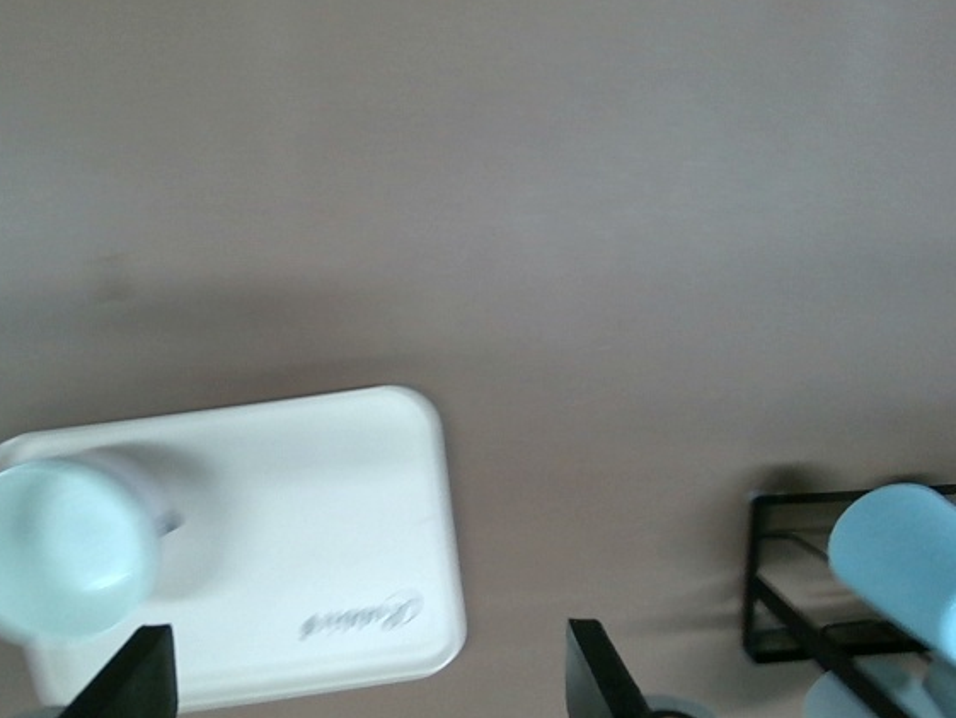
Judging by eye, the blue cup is 37.4cm from the camera.
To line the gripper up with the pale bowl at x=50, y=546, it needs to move 23.8cm left.
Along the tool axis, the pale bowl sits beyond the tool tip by 27.4cm.
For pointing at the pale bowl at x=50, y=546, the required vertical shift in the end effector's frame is down.
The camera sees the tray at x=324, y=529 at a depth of 46.8cm.
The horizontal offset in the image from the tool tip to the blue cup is 28.4cm right.
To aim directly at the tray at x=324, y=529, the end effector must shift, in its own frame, down.
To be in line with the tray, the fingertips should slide 5.5cm left.
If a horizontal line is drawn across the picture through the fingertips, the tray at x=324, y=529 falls above it.
